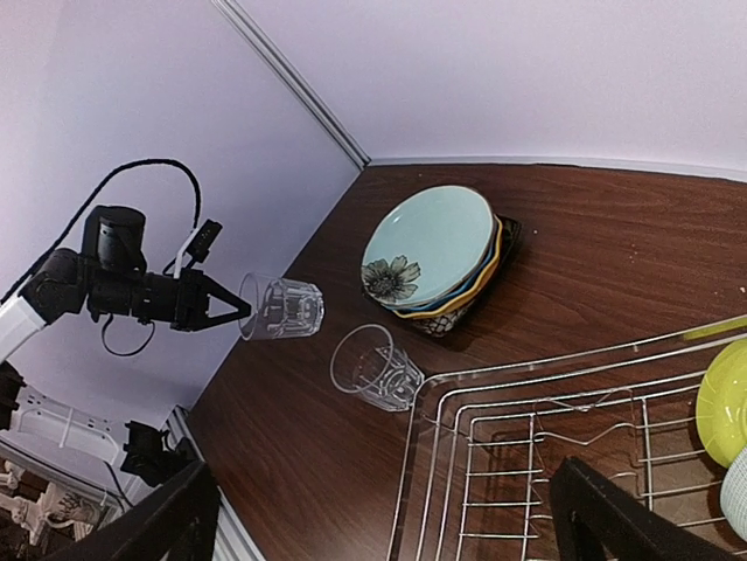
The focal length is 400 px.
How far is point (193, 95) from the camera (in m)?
0.675
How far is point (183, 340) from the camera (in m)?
0.756
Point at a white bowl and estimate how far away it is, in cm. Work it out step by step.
Pixel: (428, 244)
Endpoints: (375, 298), (479, 194)
Size in the image = √((479 - 375)² + (298 - 194)²) = 147 px
Real size ≈ 19.2 cm
Depth = focal length · real size / size in the image = 400 · 19.2 / 147 = 52.2 cm
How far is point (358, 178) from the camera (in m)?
0.889
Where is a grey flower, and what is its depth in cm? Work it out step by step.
Pixel: (388, 283)
Endpoints: (365, 288), (419, 270)
Size in the image = √((419 - 365)² + (288 - 270)²) = 57 px
Real size ≈ 7.6 cm
Depth = focal length · real size / size in the image = 400 · 7.6 / 57 = 53.3 cm
